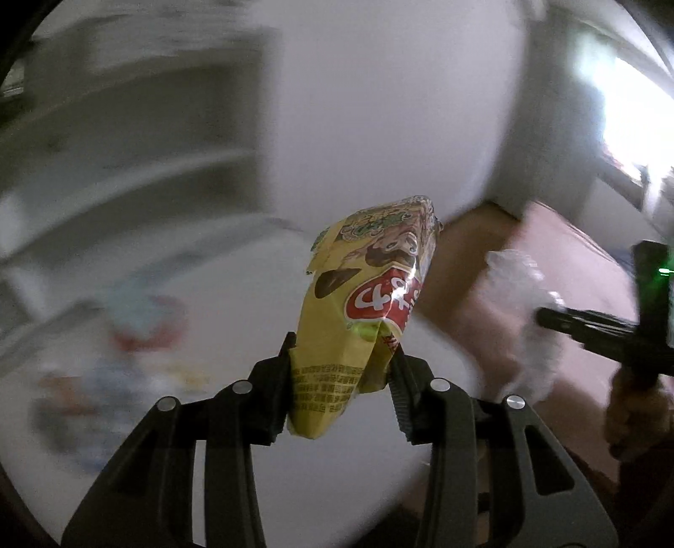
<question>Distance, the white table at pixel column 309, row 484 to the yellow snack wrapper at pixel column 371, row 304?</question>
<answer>0.169 m</answer>
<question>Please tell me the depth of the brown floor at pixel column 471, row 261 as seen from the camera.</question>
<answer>1.515 m</answer>
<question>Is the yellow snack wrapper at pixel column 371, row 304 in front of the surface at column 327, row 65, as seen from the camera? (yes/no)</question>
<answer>Yes</answer>
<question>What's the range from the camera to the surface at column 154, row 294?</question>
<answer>0.263 m</answer>
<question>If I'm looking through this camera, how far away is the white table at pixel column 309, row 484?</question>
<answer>0.151 m</answer>
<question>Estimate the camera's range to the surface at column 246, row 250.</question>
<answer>0.349 m</answer>
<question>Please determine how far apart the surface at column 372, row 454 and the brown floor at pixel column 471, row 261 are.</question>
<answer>1.592 m</answer>
